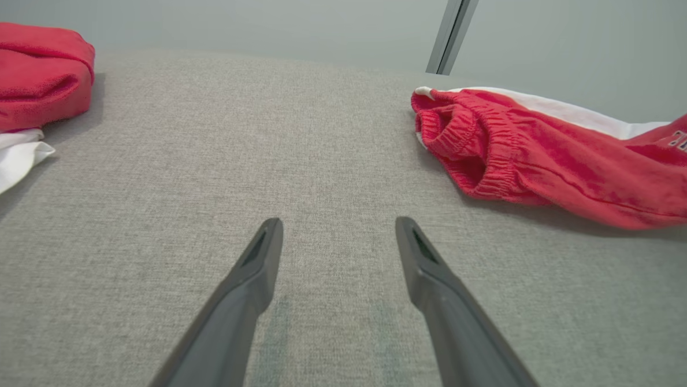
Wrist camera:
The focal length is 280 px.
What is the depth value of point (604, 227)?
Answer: 19.5 centimetres.
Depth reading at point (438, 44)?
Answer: 64.9 centimetres.
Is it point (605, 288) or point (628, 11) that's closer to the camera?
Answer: Point (605, 288).
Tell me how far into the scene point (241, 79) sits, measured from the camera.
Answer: 29.4 centimetres.
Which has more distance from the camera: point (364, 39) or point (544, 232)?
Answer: Point (364, 39).
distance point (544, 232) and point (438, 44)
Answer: 59.7 centimetres.
